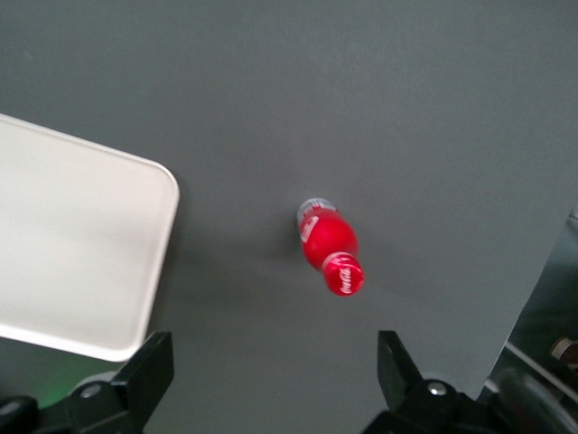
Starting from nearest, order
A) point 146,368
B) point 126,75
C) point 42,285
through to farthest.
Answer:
1. point 146,368
2. point 126,75
3. point 42,285

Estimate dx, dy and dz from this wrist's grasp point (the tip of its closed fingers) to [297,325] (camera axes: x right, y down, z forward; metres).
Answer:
(0.016, 0.092, 0.310)

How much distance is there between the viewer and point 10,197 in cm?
40.1

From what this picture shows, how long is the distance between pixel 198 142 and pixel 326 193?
0.540ft

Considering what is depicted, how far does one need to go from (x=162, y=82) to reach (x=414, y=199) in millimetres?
330

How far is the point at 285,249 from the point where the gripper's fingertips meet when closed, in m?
0.286

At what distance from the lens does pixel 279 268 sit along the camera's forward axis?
0.446m

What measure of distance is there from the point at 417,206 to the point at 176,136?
0.307m

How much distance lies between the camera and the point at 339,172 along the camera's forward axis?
1.396 ft

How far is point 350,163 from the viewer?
0.424m

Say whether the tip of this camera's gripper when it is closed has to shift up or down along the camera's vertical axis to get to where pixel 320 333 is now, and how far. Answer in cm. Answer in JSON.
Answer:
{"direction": "down", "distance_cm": 10.3}

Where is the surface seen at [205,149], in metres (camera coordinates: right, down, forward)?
(-0.103, -0.080, 0.408)

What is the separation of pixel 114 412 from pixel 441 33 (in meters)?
0.461

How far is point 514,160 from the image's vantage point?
438 mm

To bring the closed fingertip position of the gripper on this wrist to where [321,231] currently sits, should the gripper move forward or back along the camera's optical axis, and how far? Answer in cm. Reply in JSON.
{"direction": "forward", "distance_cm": 16.5}

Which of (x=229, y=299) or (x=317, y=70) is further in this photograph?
(x=229, y=299)

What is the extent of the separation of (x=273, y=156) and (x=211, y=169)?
0.244 ft

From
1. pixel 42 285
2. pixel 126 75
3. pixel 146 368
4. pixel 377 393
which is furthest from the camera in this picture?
pixel 377 393

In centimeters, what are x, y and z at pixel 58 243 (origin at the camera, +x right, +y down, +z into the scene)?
(-28.4, 3.2, 41.6)

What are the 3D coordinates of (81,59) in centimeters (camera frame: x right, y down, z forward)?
(-23.1, -17.3, 37.7)

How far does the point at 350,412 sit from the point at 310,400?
0.064 m

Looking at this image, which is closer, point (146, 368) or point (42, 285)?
point (146, 368)

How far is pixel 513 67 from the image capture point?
1.357 feet

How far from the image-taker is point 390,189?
435mm

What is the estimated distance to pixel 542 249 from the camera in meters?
0.467

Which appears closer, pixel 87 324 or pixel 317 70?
pixel 317 70

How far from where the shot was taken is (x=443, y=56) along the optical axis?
0.405 meters
